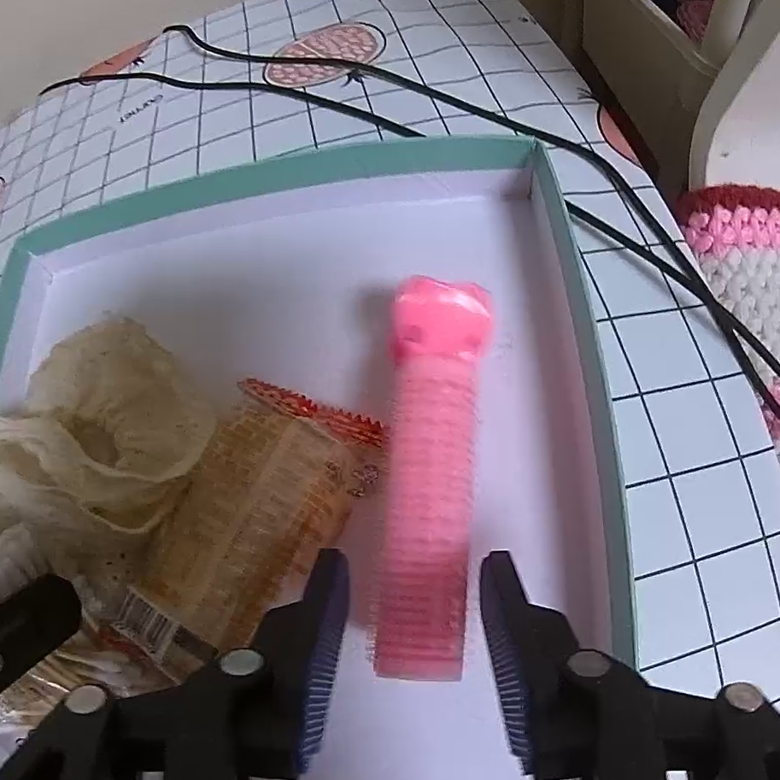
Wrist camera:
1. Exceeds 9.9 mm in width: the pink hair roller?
Yes
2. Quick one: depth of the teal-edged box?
142 mm
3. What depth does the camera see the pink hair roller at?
129 mm
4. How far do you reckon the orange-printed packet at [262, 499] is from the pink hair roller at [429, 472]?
47 mm
